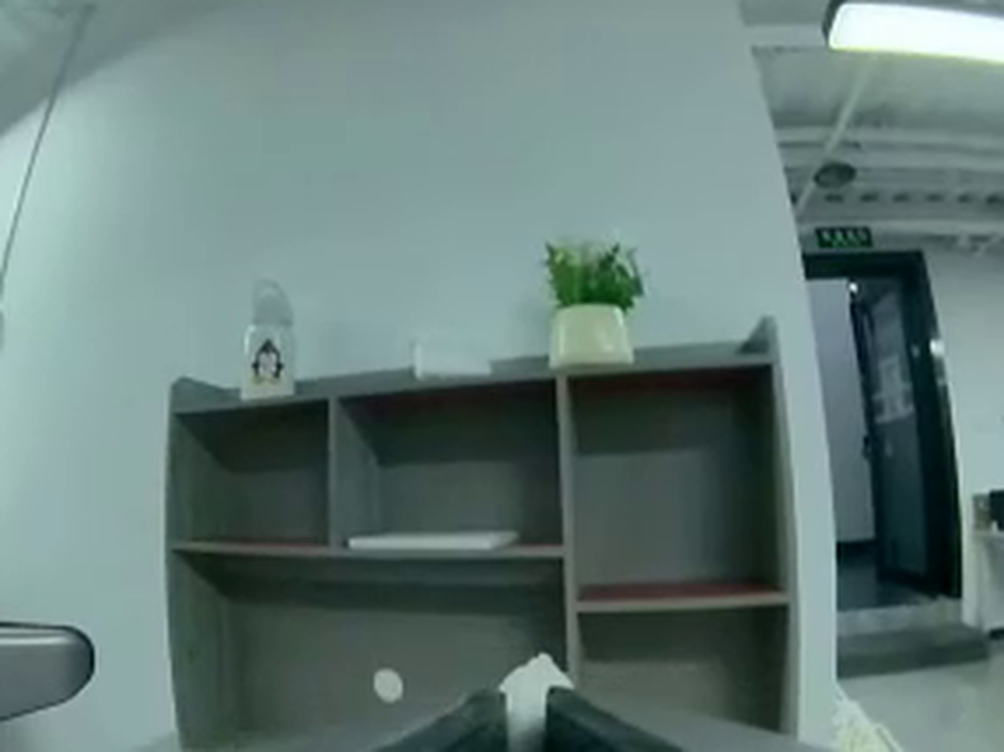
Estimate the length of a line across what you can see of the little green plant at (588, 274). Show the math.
Physical size ~ 11.6 cm
Opposite edges: (546, 272), (640, 278)
Apparent size = sqrt((640 - 546)**2 + (278 - 272)**2) = 94 px
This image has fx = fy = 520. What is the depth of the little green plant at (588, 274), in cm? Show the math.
Distance = focal length * physical size / apparent size = 520 * 11.6 / 94 = 64.2 cm
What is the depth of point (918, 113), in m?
2.02
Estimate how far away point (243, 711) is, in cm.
80.5
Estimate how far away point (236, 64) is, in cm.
100.3
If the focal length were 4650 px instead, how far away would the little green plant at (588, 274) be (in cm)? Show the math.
Distance = focal length * physical size / apparent size = 4650 * 11.6 / 94 = 573.8 cm
